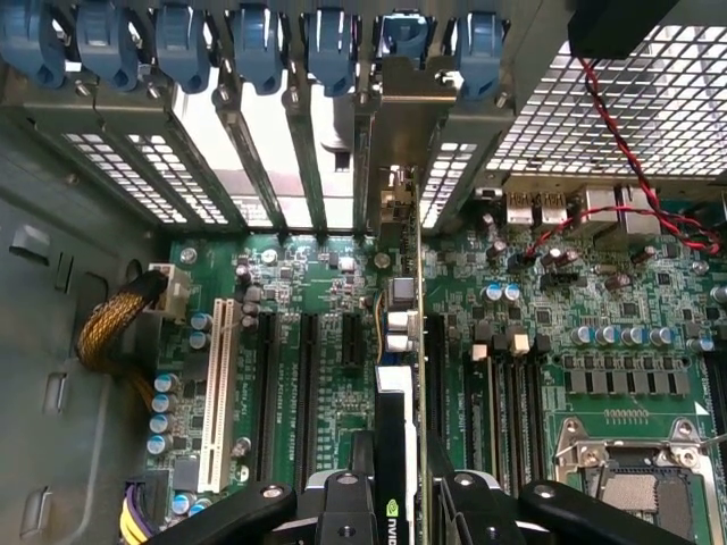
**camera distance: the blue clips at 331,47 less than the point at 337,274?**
yes

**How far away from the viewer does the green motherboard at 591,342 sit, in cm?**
22.5

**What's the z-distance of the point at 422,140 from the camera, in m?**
0.148

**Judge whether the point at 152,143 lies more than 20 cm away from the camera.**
no

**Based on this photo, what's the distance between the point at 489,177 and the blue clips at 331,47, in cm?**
11.7

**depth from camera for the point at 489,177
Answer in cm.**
21.0

